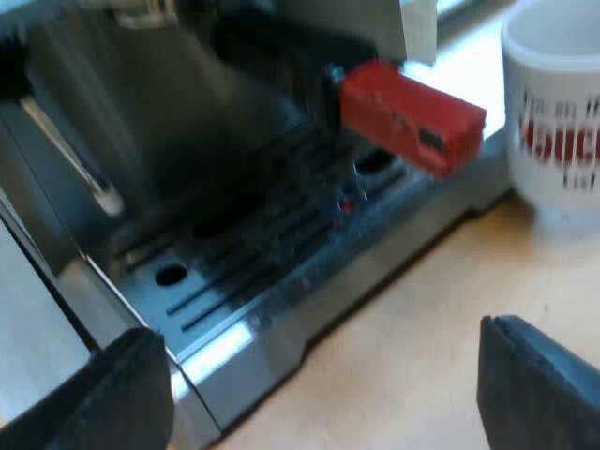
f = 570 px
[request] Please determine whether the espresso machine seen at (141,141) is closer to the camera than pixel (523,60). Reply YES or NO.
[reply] NO.
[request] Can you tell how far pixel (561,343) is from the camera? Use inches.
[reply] Close to 13 inches.
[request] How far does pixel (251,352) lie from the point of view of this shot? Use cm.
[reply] Around 30 centimetres.
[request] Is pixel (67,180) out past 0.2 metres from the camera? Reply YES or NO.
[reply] YES.
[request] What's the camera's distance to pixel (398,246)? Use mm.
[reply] 354 millimetres, roughly.
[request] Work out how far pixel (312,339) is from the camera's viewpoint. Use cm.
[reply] 35 centimetres.
